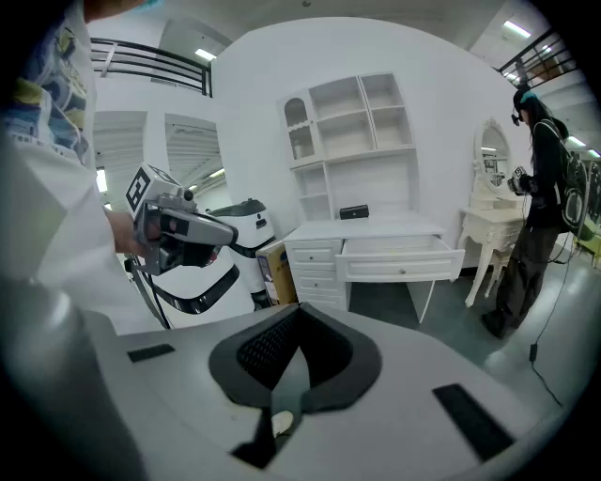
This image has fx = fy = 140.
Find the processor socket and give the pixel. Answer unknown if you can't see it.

unknown

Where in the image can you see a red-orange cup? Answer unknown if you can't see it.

unknown

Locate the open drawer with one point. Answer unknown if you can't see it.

(398,259)

